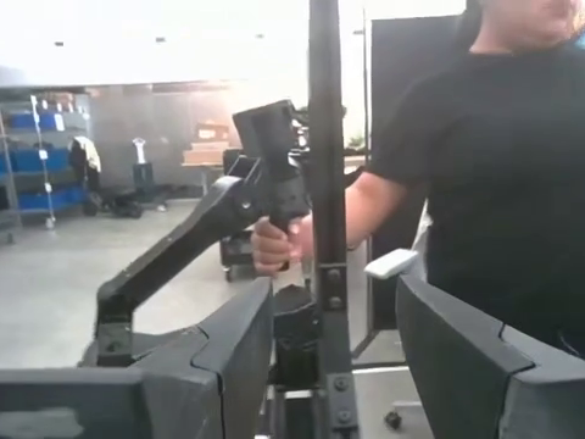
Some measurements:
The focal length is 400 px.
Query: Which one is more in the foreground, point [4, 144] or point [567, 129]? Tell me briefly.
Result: That's point [567, 129].
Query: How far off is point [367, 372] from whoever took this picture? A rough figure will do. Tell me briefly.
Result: It's roughly 8 ft from the lens.
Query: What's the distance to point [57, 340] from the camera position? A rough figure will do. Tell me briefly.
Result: Roughly 8 ft.
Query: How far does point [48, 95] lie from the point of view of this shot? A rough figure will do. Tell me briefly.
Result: The depth is 17 ft.
